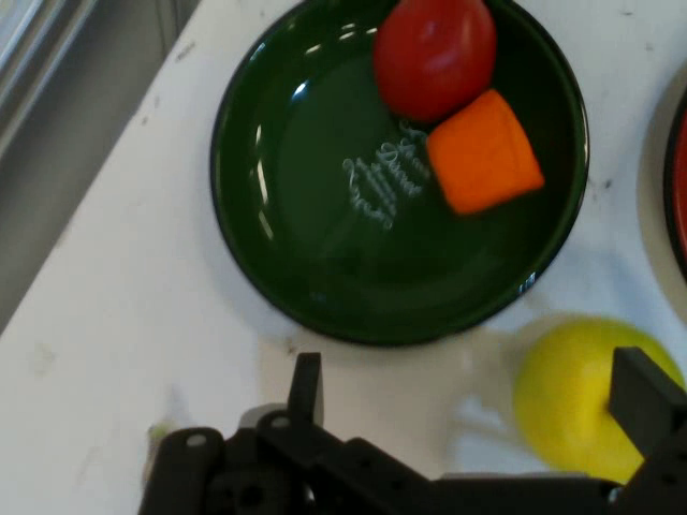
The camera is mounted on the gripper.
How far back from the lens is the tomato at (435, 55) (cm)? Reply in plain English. From where the picture was taken, the tomato at (435, 55) is about 34.7 cm away.
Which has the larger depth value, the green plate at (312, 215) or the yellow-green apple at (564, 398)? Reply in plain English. For the green plate at (312, 215) versus the yellow-green apple at (564, 398), the deeper object is the green plate.
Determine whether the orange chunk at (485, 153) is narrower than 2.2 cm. no
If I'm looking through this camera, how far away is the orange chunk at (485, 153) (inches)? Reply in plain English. The orange chunk at (485, 153) sits 13.7 in from the camera.
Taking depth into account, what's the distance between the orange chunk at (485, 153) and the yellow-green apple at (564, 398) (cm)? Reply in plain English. Straight-line distance, the orange chunk at (485, 153) to the yellow-green apple at (564, 398): 13.1 cm.
